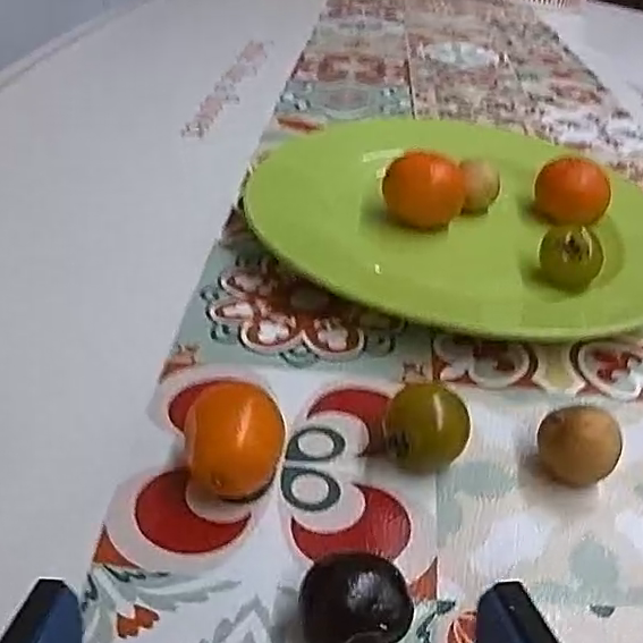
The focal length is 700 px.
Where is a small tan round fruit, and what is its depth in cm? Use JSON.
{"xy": [578, 441], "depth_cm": 20.2}
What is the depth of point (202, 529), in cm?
20.6
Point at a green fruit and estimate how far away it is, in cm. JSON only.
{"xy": [428, 421], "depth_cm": 20.9}
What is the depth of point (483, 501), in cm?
21.2
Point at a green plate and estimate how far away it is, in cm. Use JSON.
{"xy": [314, 205], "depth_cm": 33.1}
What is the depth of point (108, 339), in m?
0.27
